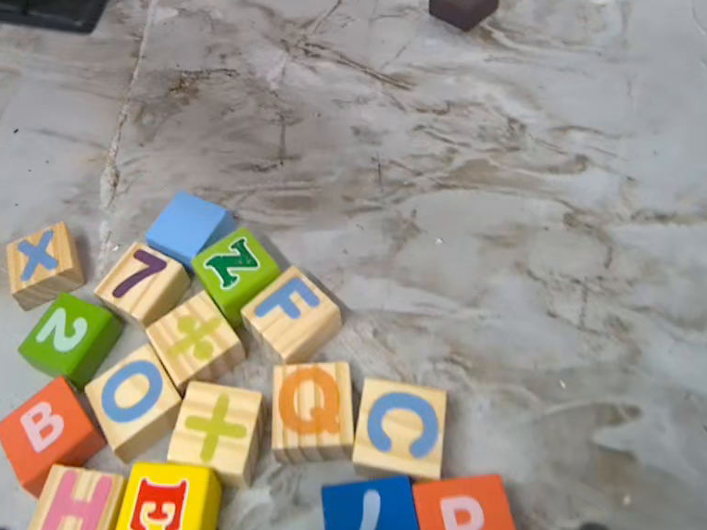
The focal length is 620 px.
The surface at 26,336 — depth in cm? 27.2 cm
The surface at 270,514 — depth in cm? 22.7 cm
The surface at 311,480 — depth in cm? 23.2 cm
The surface at 691,373 — depth in cm? 24.7 cm
The surface at 74,490 — depth in cm? 22.0 cm
The surface at 647,151 — depth in cm? 30.7 cm
